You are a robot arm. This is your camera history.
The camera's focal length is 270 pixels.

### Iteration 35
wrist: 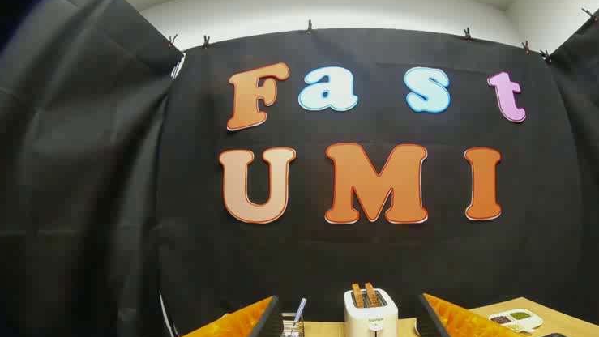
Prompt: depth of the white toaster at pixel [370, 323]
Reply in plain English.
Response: About 44.6 centimeters.


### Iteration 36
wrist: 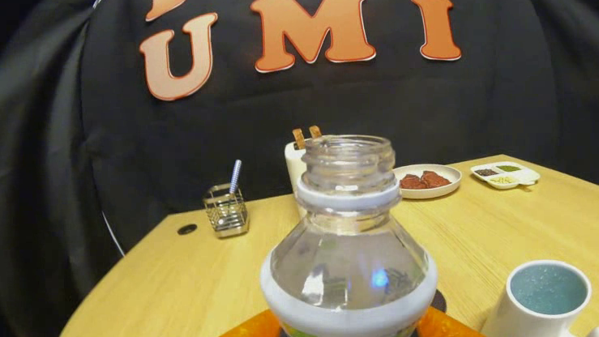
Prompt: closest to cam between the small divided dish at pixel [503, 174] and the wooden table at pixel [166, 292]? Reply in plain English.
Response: The closer one is the wooden table.

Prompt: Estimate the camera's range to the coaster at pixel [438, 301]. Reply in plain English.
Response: Roughly 21.9 centimeters.

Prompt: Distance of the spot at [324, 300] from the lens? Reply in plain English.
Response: Maybe 7.0 centimeters.


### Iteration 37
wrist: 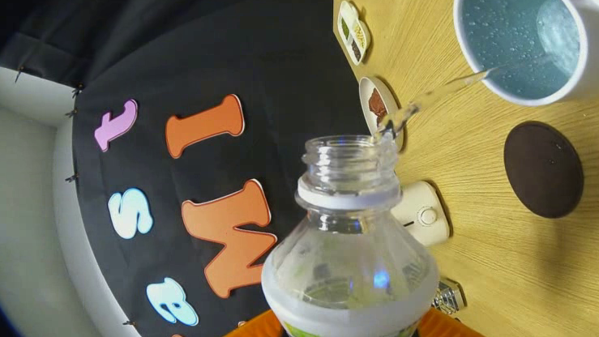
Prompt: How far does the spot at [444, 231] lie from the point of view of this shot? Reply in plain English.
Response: It's 35.1 centimeters away.


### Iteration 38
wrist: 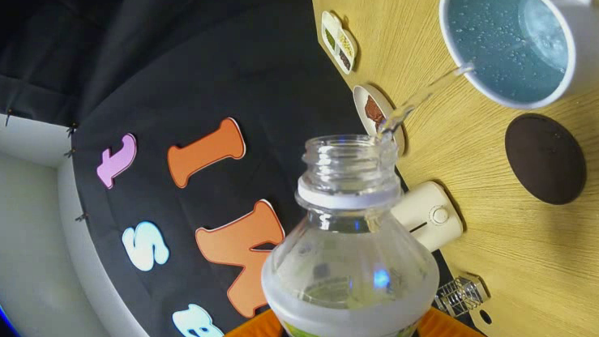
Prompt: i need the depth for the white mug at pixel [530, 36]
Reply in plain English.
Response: 9.3 centimeters or so.

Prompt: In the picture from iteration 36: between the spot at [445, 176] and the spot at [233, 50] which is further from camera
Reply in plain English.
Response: The spot at [233, 50], it's more distant.

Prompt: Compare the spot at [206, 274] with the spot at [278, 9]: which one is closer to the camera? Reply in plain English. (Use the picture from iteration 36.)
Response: The spot at [206, 274] is nearer the lens.

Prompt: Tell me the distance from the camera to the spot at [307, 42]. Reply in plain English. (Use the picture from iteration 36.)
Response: Estimated at 65.9 centimeters.

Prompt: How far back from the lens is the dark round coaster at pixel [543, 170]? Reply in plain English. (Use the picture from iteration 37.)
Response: 15.2 centimeters.

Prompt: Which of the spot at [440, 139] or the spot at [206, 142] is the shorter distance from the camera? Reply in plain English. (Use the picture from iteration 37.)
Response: The spot at [440, 139] is nearer.

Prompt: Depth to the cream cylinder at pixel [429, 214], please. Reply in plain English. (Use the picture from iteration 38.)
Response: It's about 35.2 centimeters away.

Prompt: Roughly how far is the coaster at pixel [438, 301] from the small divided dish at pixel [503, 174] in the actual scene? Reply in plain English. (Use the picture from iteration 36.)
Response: About 45.6 centimeters, straight-line.

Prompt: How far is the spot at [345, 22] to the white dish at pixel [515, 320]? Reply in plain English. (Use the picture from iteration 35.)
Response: The distance is about 162.1 centimeters.

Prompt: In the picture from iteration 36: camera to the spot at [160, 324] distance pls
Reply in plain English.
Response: About 25.5 centimeters from the camera.

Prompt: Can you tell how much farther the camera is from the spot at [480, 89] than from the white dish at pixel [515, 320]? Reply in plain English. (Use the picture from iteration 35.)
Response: Estimated 45.5 centimeters.

